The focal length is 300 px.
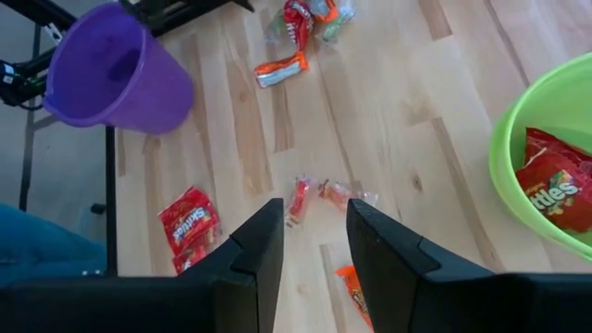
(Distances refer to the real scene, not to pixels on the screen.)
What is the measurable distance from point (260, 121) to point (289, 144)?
0.191ft

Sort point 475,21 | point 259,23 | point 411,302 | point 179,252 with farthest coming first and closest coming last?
point 259,23, point 179,252, point 475,21, point 411,302

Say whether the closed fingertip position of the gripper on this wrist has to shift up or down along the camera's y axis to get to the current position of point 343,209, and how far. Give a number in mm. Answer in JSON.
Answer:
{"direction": "down", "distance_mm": 34}

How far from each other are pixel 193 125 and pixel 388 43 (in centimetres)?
30.4

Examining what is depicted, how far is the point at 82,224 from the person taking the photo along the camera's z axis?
1.610 metres

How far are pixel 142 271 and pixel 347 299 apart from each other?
0.299 metres

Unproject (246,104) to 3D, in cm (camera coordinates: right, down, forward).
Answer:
(-7.0, -8.7, 43.9)

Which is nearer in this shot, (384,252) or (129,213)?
(384,252)

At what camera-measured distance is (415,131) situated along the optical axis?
13.82 inches

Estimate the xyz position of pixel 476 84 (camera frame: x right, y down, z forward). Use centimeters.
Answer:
(20.8, -9.1, 33.9)

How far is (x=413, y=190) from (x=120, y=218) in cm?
43.5

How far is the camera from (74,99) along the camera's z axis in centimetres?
39.9

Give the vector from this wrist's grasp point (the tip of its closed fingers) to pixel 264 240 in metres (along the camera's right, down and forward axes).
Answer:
(-0.018, 0.000, -0.036)

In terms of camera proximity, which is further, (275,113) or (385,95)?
(275,113)

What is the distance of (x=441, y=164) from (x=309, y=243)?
178 mm

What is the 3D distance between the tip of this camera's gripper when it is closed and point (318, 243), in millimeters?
264

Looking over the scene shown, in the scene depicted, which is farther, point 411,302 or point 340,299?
point 340,299

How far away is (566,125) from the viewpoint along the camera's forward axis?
0.964 feet

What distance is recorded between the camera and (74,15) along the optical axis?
0.495m

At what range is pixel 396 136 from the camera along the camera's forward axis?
1.173 ft

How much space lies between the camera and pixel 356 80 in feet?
1.279

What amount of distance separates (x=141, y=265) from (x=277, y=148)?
0.268m

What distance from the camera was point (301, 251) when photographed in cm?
36.6

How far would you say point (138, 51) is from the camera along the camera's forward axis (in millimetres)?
449

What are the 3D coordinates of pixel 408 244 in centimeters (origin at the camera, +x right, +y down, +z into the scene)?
(2.7, 1.9, 7.2)

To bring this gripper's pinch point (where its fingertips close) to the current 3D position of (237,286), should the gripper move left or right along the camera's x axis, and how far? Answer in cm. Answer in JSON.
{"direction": "left", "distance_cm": 1.9}

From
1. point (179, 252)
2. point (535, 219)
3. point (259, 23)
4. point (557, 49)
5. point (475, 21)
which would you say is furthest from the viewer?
point (259, 23)
